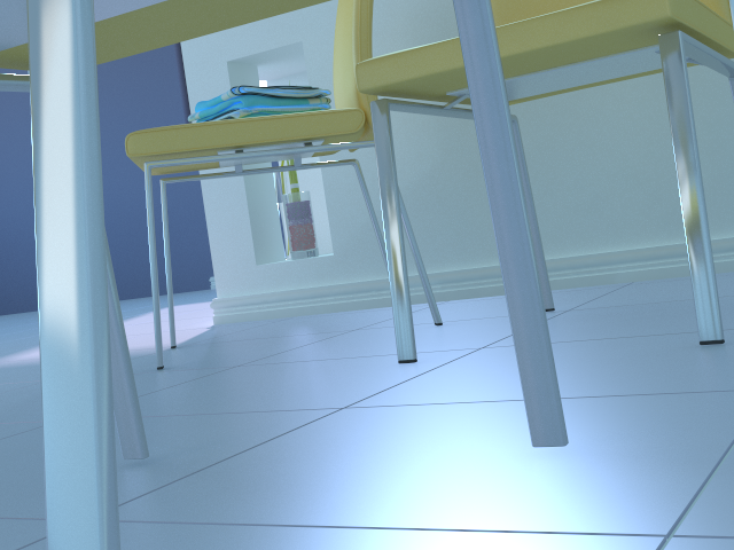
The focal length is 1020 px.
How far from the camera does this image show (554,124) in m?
2.03

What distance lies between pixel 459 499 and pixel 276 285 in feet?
5.87

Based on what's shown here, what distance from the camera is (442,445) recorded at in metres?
0.77

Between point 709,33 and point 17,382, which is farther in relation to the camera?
point 17,382

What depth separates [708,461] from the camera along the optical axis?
63cm

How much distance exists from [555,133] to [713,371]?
1.17m

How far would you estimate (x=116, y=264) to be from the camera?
553 centimetres

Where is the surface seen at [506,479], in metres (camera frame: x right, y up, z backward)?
(0.09, -0.13, -0.65)

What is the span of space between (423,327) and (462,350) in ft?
1.21

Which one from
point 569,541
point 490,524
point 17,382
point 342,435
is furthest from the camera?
point 17,382

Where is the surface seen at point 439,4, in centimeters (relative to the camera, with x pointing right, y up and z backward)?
(15, 57, -211)

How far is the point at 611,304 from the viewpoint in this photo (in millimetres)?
1622

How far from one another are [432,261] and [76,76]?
1881 mm

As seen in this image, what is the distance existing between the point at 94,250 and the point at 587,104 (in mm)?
1783

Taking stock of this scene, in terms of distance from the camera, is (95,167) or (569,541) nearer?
(95,167)

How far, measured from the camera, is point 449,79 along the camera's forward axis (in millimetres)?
1239

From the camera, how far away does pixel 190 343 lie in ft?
6.66

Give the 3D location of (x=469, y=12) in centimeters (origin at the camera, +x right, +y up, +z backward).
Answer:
(7, 17, -67)

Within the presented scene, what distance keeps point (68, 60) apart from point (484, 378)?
2.59 ft

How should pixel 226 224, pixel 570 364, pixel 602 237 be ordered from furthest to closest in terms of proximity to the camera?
pixel 226 224 → pixel 602 237 → pixel 570 364

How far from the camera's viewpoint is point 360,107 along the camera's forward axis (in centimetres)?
172

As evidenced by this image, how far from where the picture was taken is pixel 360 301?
2265 millimetres

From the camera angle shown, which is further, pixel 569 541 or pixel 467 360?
pixel 467 360
